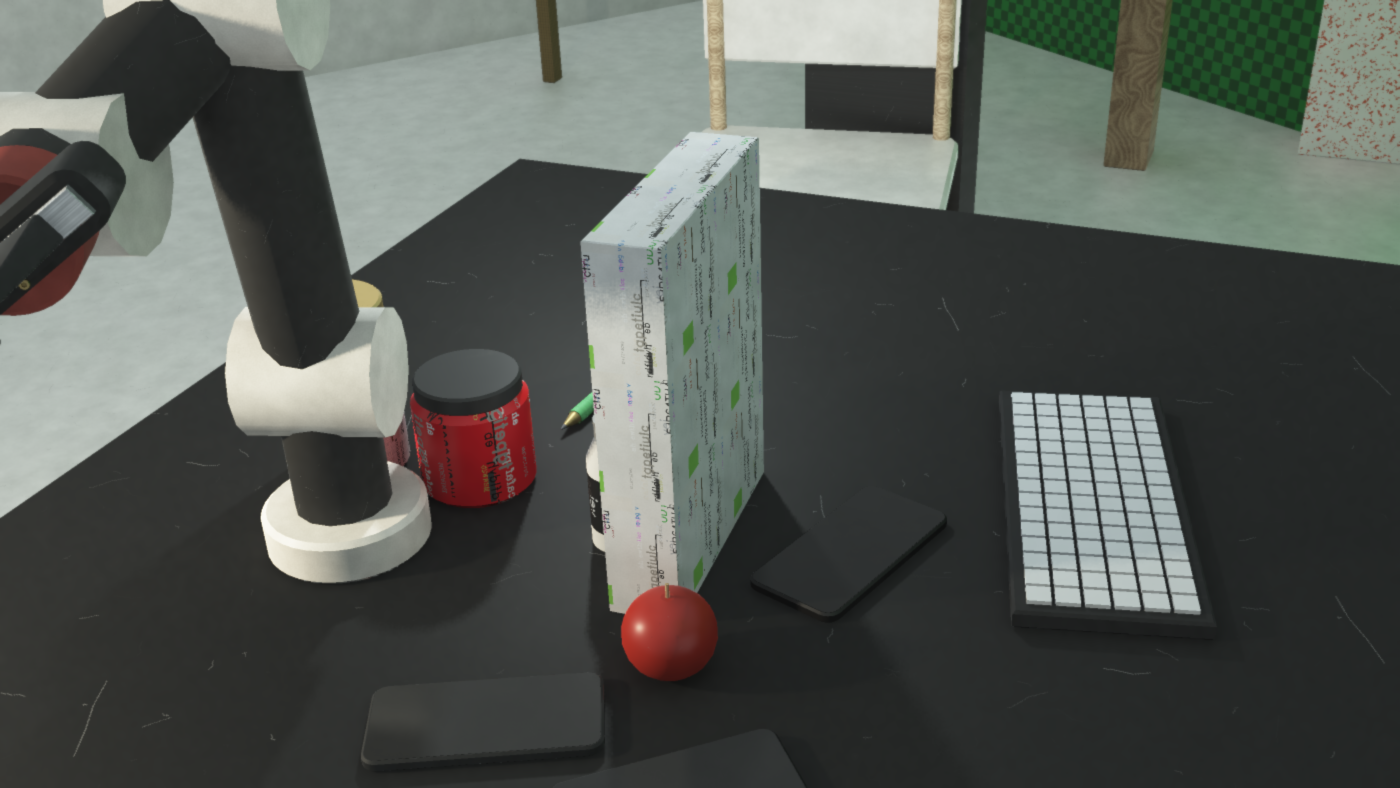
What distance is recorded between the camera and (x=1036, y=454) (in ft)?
3.697

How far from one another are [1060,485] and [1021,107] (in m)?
3.059

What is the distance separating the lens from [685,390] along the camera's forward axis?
36.64 inches

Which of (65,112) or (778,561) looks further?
(778,561)

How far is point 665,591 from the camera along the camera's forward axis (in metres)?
0.918

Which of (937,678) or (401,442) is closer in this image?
(937,678)

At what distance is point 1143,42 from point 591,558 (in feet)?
8.989

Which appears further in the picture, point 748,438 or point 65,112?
point 748,438

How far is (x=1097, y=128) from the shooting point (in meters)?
3.800

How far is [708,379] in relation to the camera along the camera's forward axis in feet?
3.199

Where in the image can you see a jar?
(473, 428)

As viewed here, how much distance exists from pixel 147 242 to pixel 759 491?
19.43 inches

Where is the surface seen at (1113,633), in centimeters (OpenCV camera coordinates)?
(27.2, 15.8, 96.3)

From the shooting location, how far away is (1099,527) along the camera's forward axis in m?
1.045

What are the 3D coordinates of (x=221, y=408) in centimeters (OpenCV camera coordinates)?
(-41.5, 1.3, 126.8)

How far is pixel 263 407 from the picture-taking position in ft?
3.231

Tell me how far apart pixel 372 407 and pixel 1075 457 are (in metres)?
0.528

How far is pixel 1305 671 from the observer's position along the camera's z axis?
92.5 centimetres
